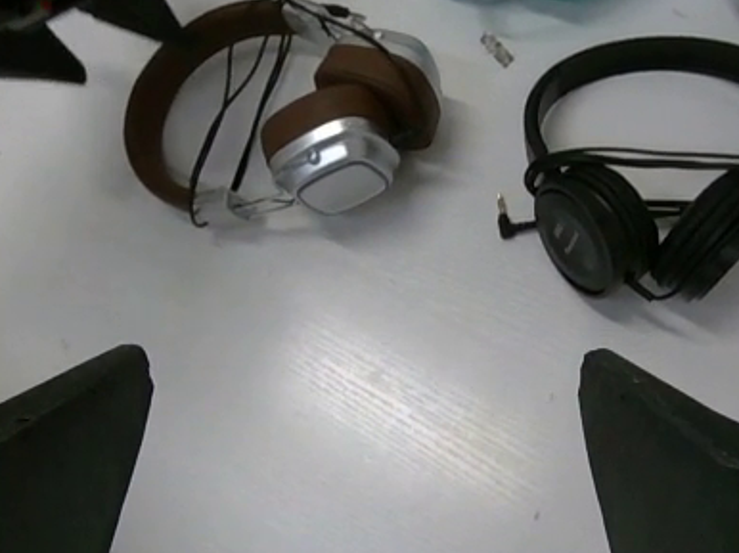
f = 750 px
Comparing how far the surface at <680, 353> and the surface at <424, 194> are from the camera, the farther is the surface at <424, 194>.
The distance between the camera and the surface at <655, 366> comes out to 15.3 inches.
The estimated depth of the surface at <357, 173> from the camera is 16.3 inches.
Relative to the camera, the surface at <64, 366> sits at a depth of 18.9 inches.
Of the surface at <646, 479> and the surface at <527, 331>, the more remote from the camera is the surface at <527, 331>.
